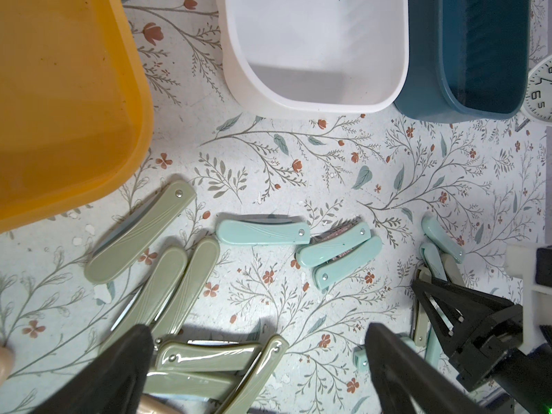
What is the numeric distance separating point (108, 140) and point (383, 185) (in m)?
0.283

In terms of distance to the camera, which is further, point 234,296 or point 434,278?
point 434,278

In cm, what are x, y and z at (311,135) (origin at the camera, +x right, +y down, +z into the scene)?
(3.5, -7.0, 24.3)

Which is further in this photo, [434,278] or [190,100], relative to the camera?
[434,278]

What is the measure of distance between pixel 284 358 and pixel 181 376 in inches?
4.00

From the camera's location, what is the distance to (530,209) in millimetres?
418

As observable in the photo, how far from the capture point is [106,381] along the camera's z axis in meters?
0.066

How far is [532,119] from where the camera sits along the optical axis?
1.302 ft

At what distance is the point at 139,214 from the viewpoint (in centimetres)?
18.1

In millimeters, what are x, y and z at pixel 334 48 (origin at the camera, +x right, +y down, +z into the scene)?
(60, -154, 244)

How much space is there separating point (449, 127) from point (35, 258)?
0.462m

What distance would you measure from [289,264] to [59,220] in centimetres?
19.7

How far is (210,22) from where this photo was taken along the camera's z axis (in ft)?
0.660

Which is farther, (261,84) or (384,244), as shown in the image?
(384,244)

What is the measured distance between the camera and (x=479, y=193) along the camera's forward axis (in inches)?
14.16

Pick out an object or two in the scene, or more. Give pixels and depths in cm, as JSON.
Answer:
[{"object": "yellow storage box", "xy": [38, 107], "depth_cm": 15.4}]

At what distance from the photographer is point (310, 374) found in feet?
0.849

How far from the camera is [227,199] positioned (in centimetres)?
21.3
